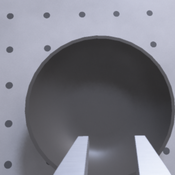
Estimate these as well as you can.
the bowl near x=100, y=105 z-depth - 21.7 cm
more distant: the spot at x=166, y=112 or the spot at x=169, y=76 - the spot at x=169, y=76
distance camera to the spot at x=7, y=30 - 24.2 cm
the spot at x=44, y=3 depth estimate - 24.8 cm
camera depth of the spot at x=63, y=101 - 21.7 cm
